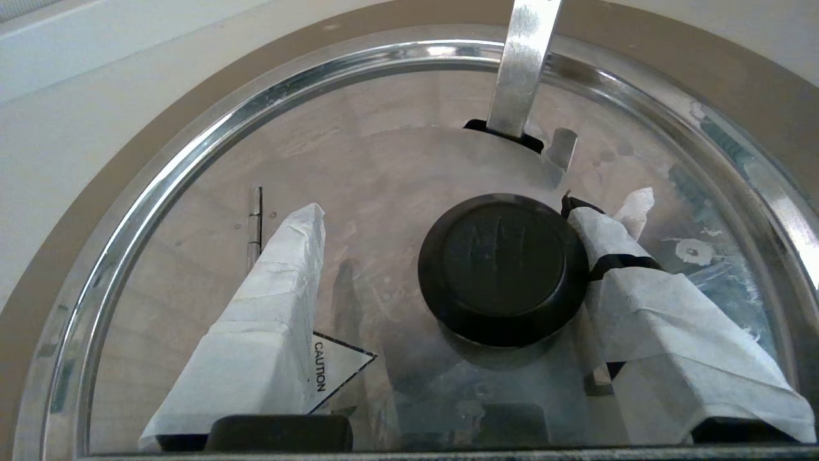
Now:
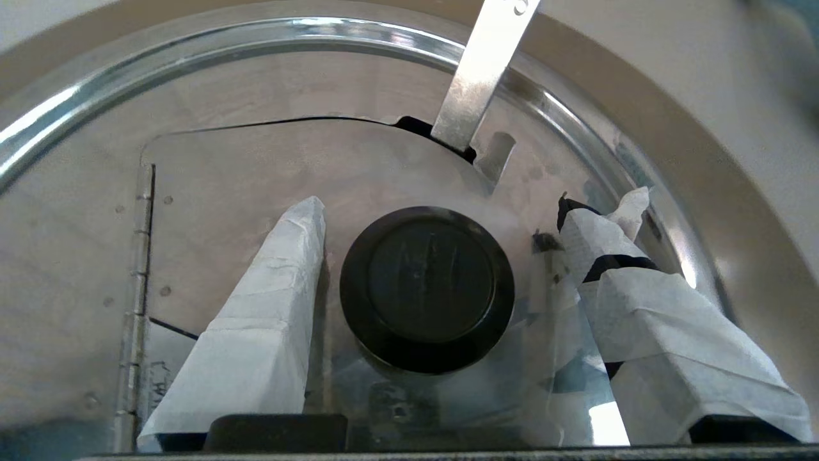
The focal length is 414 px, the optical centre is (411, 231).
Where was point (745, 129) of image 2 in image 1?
out of view
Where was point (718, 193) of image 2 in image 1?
[800, 141]
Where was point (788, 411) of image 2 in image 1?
on the gripper
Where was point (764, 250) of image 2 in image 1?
out of view
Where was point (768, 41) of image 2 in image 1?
out of view
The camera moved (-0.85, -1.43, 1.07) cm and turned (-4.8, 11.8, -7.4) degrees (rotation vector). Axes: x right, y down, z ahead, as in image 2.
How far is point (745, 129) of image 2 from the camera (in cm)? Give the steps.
Match in image 1: out of view, so can't triangulate
Estimated depth ~ 16.7 cm
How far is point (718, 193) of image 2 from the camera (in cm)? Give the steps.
Match in image 1: (800, 141)
Lens distortion: small
Without the rotation = (800, 141) rotated by (4.8, -11.8, 7.4) degrees = (677, 160)
Disparity in x = 677 - 718 = -41 px
Pixels from centre = 677 - 411 = 266 px
Depth = (focal length * move right - pixels from centre * move ahead) / disparity = (414 * (-0.85) - 266 * 1.07) / (-41) = (-351.9 - 284.62) / (-41) = -636.52 / (-41) = 15.5 cm
